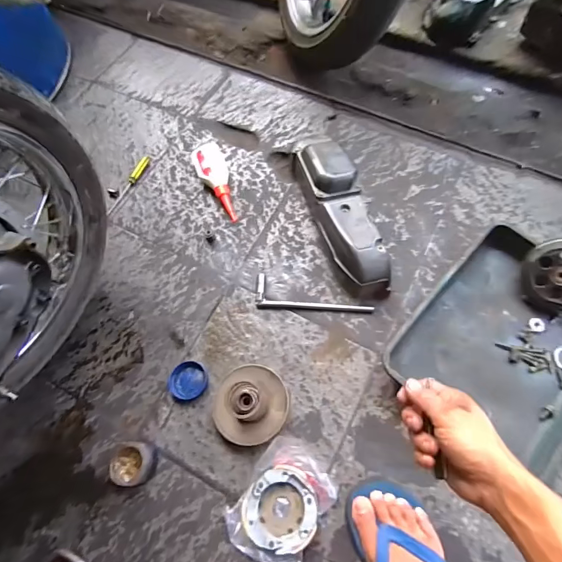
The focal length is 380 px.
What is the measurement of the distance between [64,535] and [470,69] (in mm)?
1233

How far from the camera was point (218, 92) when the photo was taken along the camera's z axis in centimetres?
90.2

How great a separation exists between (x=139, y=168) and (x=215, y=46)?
448mm

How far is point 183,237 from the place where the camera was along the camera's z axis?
0.774 metres

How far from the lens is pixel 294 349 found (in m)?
0.668

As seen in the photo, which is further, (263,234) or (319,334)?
(263,234)

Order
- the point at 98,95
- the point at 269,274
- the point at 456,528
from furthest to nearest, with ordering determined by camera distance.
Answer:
the point at 98,95, the point at 269,274, the point at 456,528

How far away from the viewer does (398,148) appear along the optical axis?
2.619 feet

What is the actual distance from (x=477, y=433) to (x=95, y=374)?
0.601 m

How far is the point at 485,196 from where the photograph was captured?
73.3cm

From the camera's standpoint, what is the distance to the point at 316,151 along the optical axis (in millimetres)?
723

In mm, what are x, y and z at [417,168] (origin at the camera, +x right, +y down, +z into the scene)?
(286, -235, 772)

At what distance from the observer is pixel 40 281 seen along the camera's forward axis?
19.93 inches

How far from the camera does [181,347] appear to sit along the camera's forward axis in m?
0.689

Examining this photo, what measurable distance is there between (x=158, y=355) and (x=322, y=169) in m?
0.438

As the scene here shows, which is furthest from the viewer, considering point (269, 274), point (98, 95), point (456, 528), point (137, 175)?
point (98, 95)

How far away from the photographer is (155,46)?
3.237 feet

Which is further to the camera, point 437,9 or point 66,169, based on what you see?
point 437,9

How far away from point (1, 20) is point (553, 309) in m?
1.213

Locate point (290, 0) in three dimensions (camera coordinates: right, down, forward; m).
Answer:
(0.027, -0.688, 0.912)

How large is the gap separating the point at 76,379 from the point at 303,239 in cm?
46.7

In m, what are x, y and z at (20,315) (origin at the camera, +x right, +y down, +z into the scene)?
(-0.318, 0.041, 0.496)

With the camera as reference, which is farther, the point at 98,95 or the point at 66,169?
the point at 98,95
